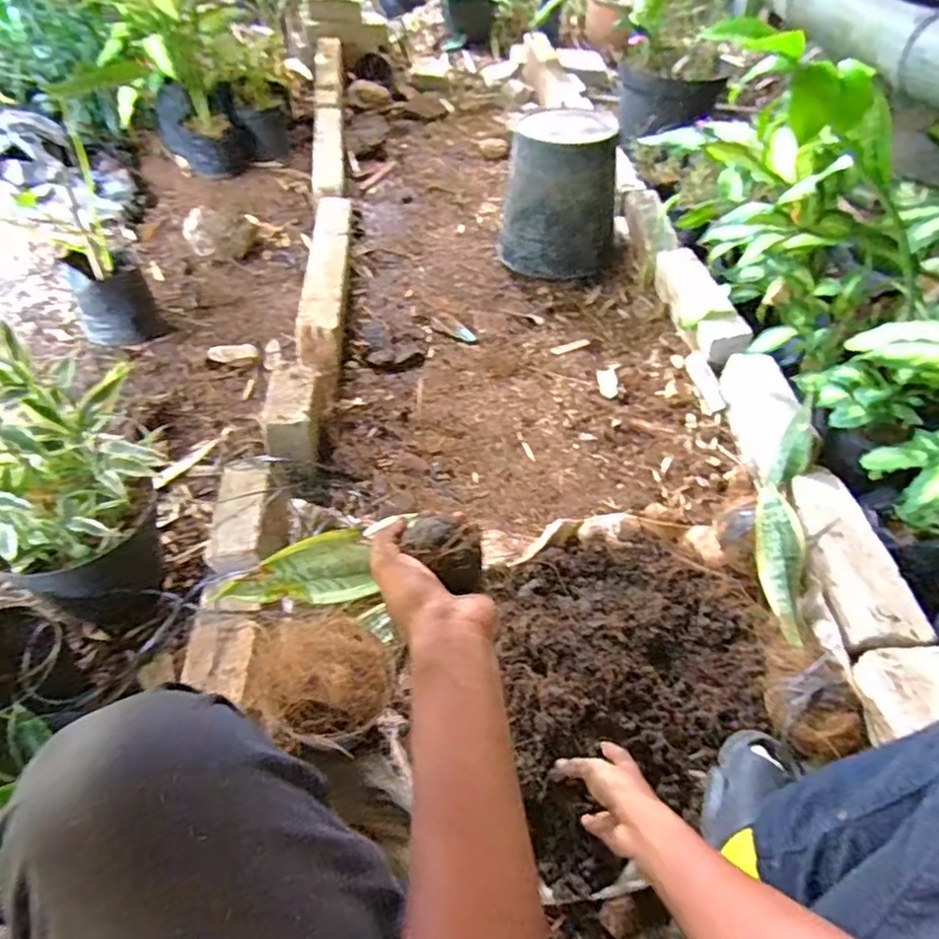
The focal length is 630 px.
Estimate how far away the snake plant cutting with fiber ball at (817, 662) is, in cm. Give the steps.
Edges: (802, 578), (844, 756)
True size ≈ 24.5 cm
Size in pixels = √((844 − 802)² + (756 − 578)²) = 183 px
Depth = focal length × true size ÷ size in pixels = 630 × 24.5 ÷ 183 = 84.3 cm
